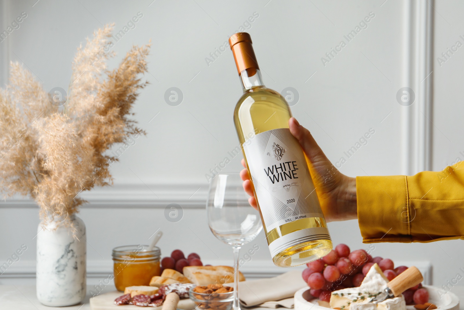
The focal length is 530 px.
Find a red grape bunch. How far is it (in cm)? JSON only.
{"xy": [352, 273], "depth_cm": 83.6}
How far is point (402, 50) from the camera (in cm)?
111.9
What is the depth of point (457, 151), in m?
1.11
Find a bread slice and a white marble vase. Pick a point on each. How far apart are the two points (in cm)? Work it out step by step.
Bread slice: pixel (210, 274), depth ~ 86.6 cm
White marble vase: pixel (61, 264), depth ~ 82.8 cm
Offset across the image ~ 23.6 cm
Depth offset = 86.6 - 82.8 = 3.8 cm
Distance = sqrt(offset across the image**2 + depth offset**2) = sqrt(23.6**2 + 3.8**2) = 23.9 cm
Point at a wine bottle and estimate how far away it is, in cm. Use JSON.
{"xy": [277, 166], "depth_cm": 59.7}
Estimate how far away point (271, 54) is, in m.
1.13
